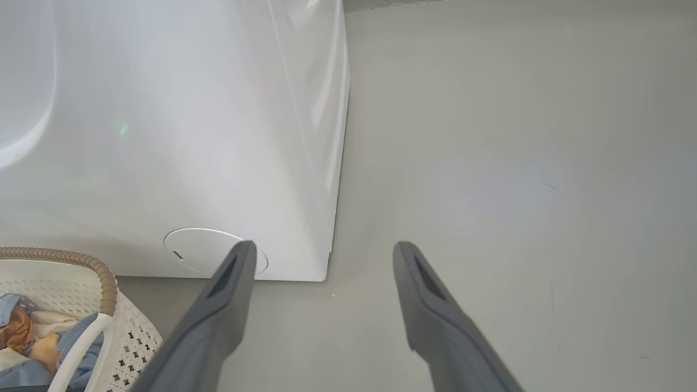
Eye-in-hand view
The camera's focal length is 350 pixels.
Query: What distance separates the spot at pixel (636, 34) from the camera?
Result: 63.9 cm
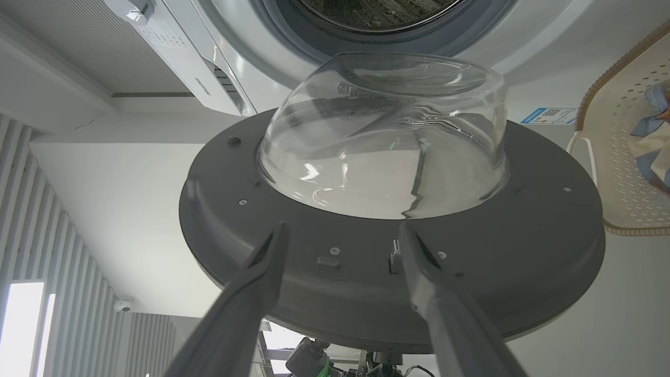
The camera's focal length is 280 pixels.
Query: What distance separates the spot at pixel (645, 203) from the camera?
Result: 36.1 cm
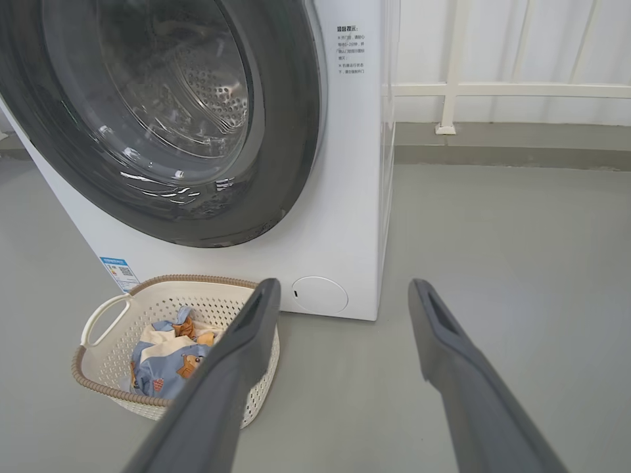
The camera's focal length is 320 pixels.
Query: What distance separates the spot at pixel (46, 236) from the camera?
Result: 100.4 cm
